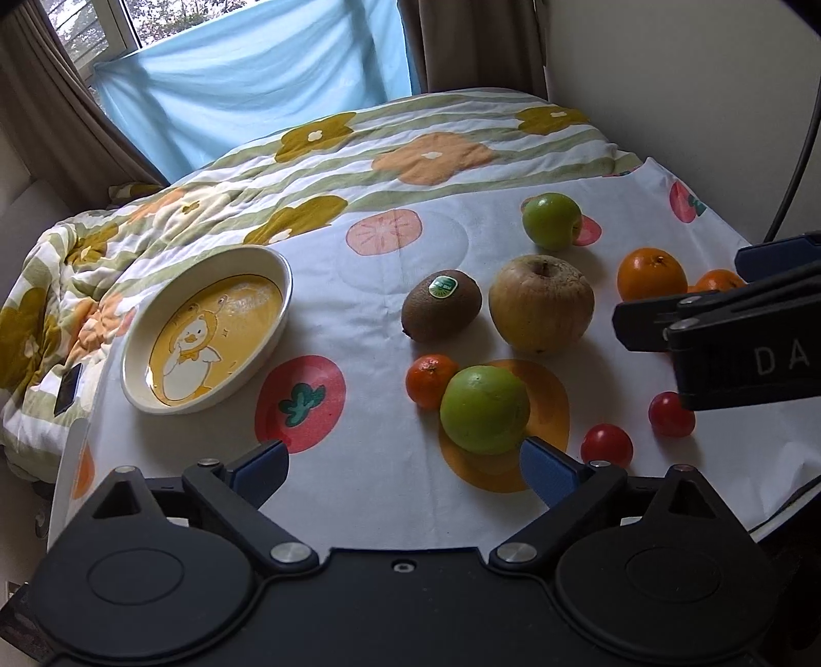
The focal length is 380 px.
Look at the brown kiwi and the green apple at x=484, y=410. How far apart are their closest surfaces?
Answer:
5.5 cm.
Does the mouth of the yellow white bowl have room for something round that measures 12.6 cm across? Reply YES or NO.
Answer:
YES.
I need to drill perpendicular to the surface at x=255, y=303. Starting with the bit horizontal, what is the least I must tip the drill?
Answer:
88°.
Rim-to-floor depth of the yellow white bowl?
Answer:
2.9 cm.
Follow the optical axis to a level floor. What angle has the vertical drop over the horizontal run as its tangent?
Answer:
50°.
